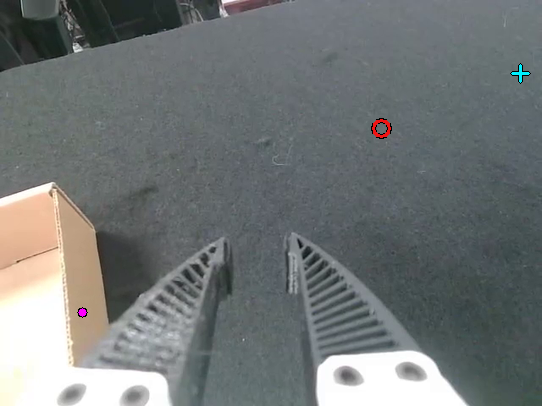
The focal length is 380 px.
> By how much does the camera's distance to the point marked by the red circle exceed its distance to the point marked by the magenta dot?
0.096 meters
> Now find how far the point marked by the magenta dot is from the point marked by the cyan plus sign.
0.330 meters
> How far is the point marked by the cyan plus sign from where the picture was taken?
0.288 meters
